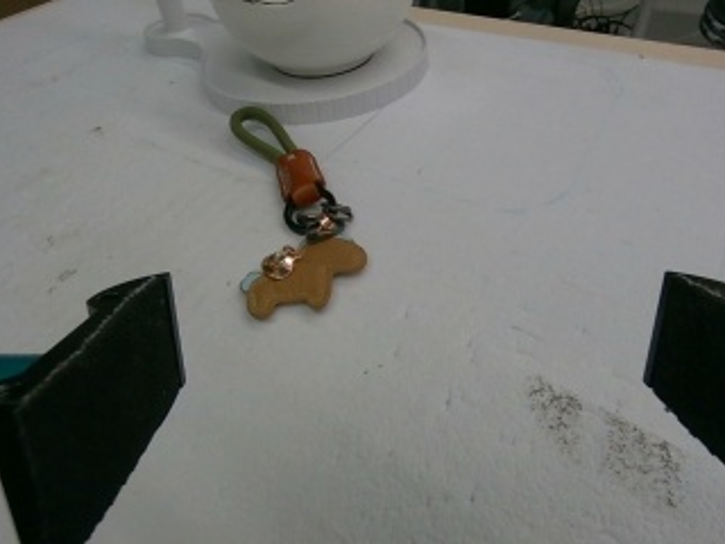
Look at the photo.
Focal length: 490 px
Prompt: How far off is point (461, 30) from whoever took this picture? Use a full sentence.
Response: Seen from the camera, point (461, 30) lies at a depth of 40.1 cm.

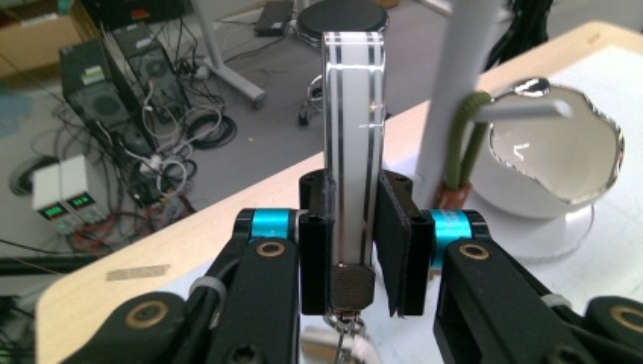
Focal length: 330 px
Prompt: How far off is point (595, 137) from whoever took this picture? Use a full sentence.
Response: Seen from the camera, point (595, 137) lies at a depth of 31.0 cm.

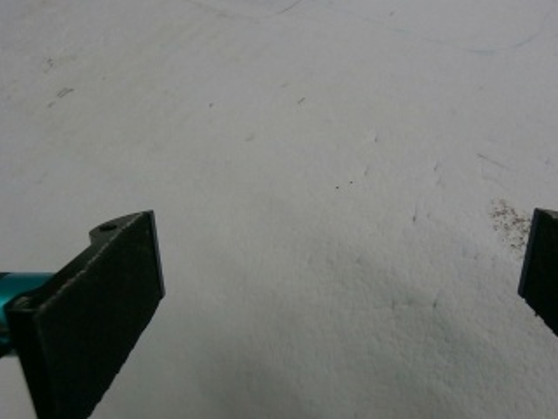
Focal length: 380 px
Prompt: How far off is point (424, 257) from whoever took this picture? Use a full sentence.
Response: Seen from the camera, point (424, 257) lies at a depth of 13.1 cm.

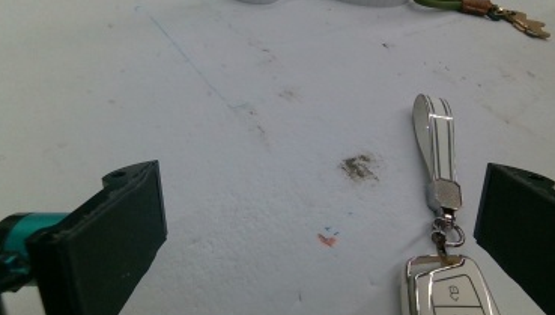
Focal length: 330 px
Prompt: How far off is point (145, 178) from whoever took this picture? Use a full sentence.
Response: Seen from the camera, point (145, 178) lies at a depth of 8.4 cm.

